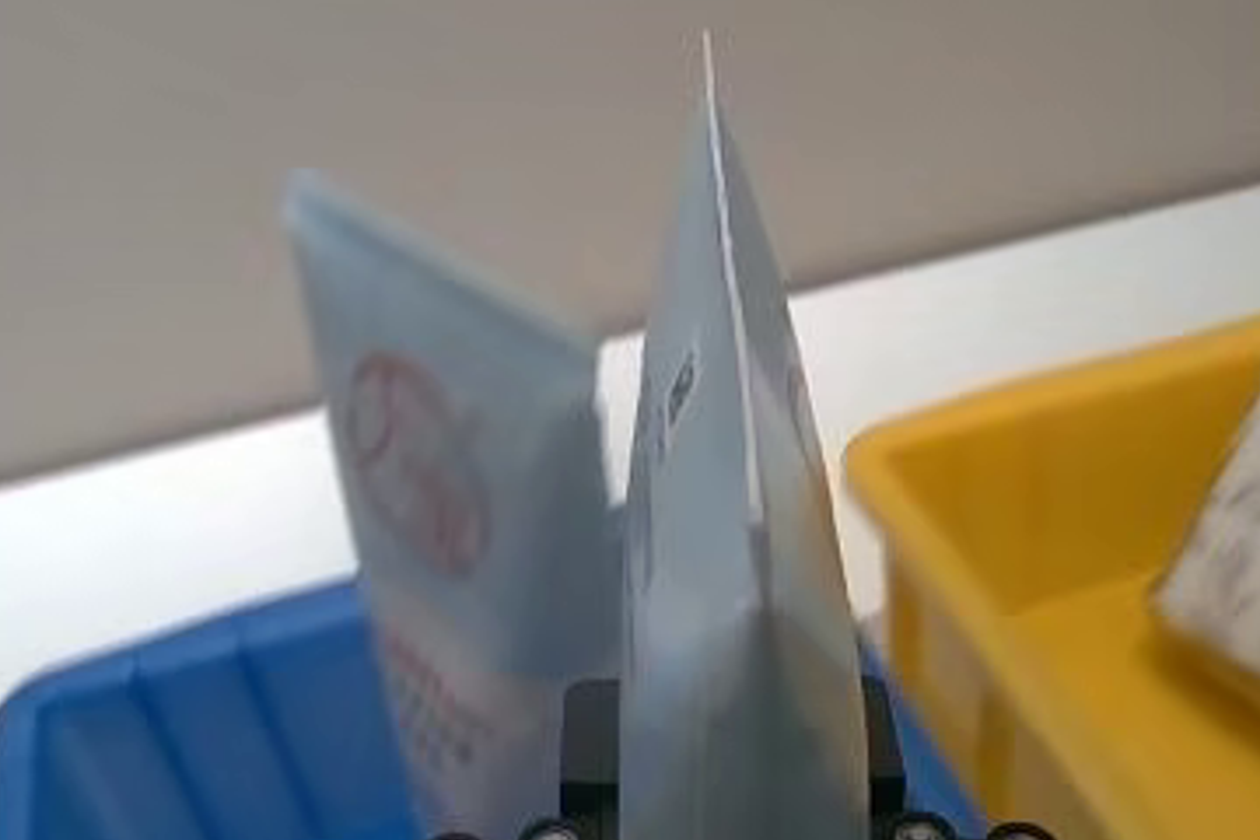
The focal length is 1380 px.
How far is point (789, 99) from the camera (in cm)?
49.2
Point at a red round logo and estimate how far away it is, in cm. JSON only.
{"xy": [418, 481], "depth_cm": 22.5}
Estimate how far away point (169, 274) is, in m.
0.445
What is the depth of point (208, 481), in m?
0.479
